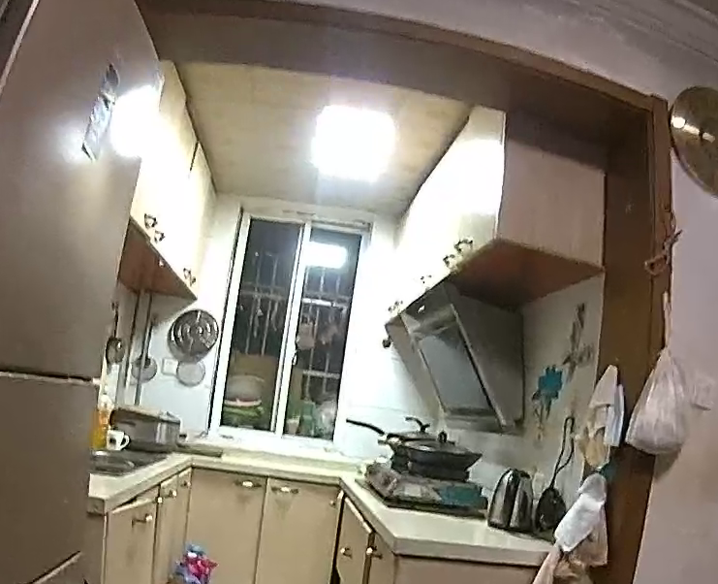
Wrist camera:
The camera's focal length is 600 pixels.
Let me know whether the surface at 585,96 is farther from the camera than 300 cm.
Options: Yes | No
No
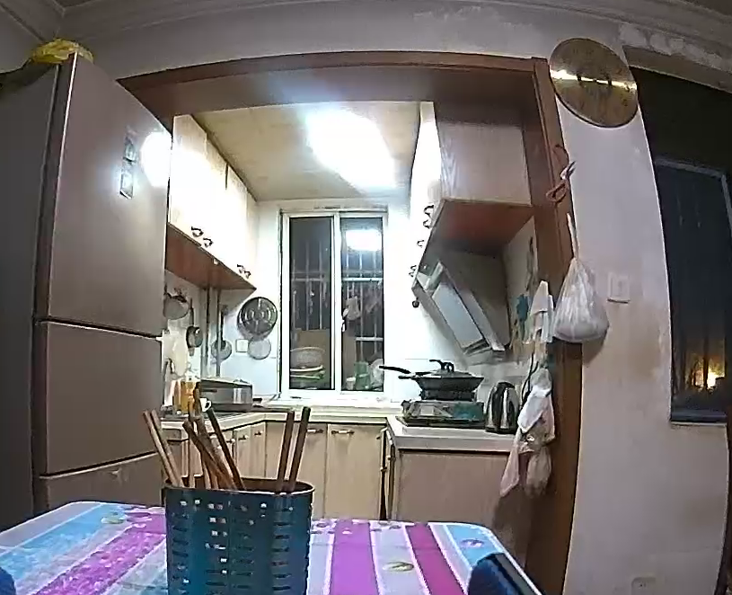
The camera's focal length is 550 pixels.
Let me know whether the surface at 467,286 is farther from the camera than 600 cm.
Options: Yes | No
No
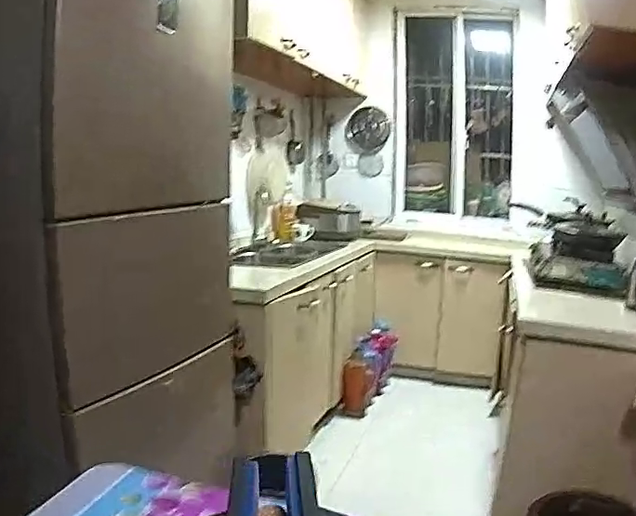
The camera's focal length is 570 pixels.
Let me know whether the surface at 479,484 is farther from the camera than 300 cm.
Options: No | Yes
No
